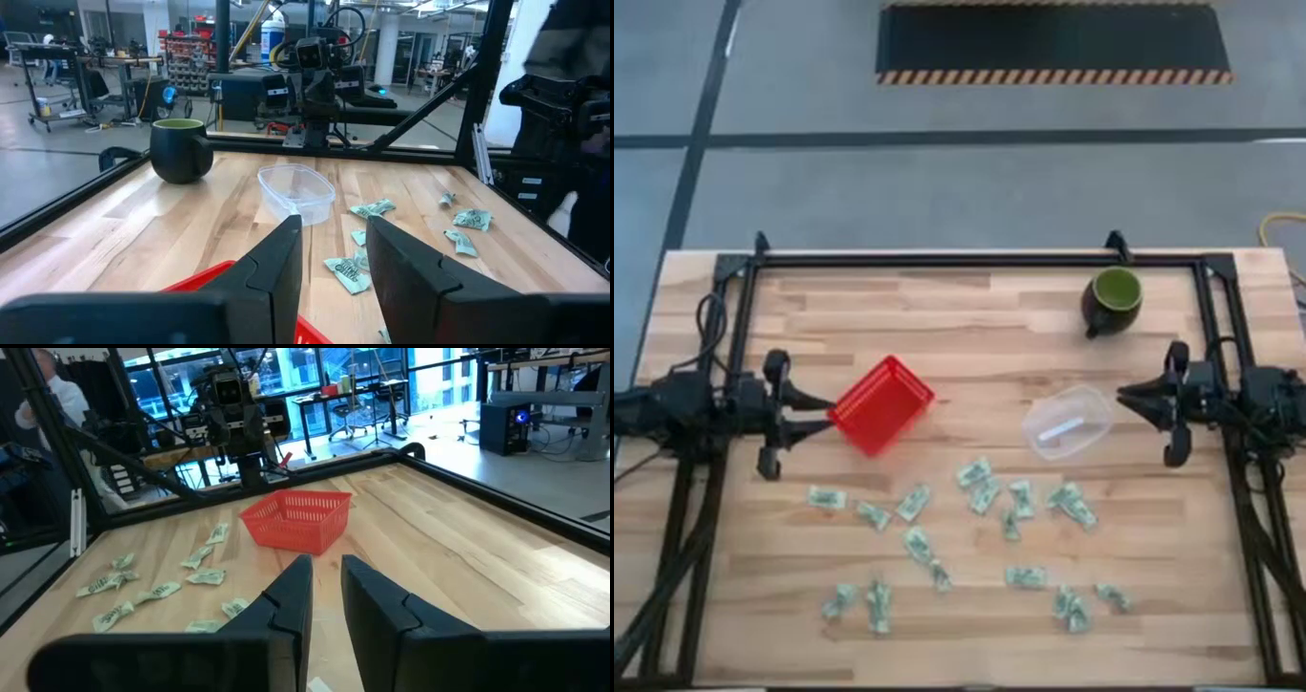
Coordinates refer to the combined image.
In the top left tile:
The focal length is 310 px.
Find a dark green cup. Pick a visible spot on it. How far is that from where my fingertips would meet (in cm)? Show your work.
Where the fingertips would meet: pixel (336, 229), depth: about 11.0 cm
Dark green cup: pixel (182, 148), depth: about 51.3 cm
Forward = object depth - fingertip depth = 51.3 - 11.0 = 40.3 cm
Right of the fingertips: about -21.8 cm
Down from the fingertips: about -6.5 cm
Total distance = sqrt(forward^2 + right^2 + down^2) = sqrt(40.3^2 + (-21.8)^2 + (-6.5)^2) = 46.3 cm
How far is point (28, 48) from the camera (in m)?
3.11
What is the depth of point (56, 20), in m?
3.20
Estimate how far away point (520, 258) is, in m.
0.39
